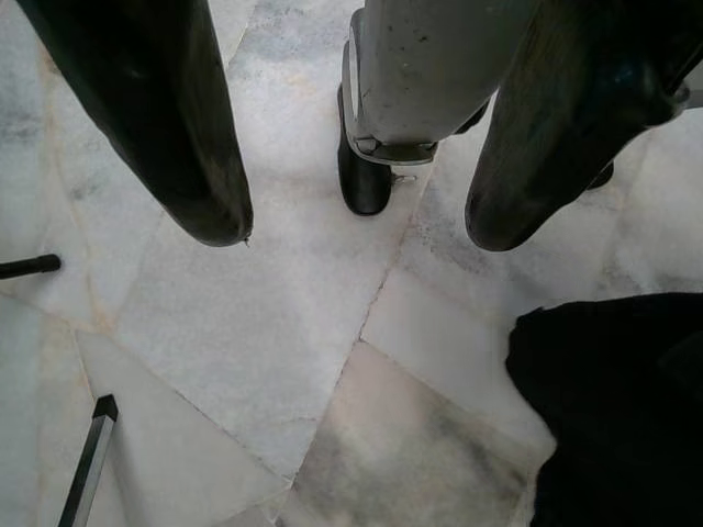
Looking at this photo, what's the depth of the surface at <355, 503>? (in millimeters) 610 millimeters.
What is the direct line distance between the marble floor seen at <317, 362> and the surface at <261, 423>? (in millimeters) 114 millimeters.
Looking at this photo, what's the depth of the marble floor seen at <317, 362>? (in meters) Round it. 0.60 meters.
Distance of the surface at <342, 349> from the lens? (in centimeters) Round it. 61 centimeters.
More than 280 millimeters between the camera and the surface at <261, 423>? Yep.
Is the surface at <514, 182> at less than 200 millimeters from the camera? Yep.
